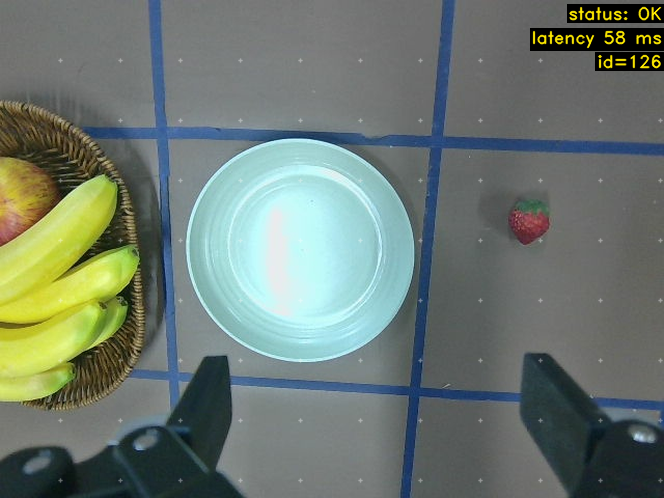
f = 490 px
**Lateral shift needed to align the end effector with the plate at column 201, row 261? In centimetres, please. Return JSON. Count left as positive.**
{"left_cm": 13.9}

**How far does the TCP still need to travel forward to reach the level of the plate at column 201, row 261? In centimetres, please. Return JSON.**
{"answer_cm": 26.5}

